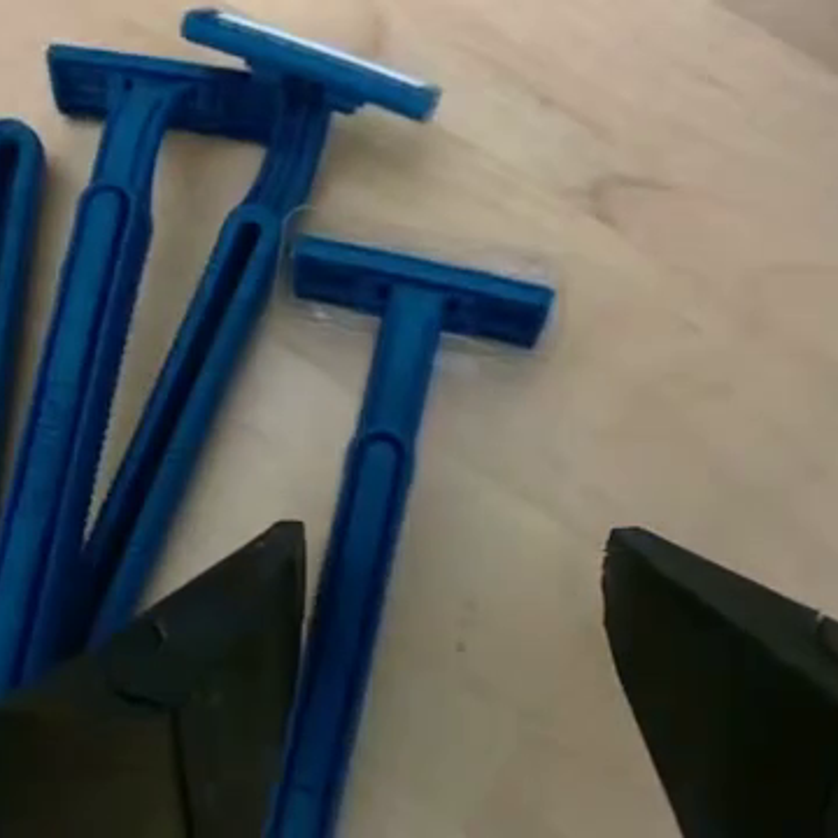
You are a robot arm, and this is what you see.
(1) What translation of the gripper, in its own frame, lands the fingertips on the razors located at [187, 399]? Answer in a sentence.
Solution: Head 4.0 cm left, 1.8 cm up and 1.7 cm forward.
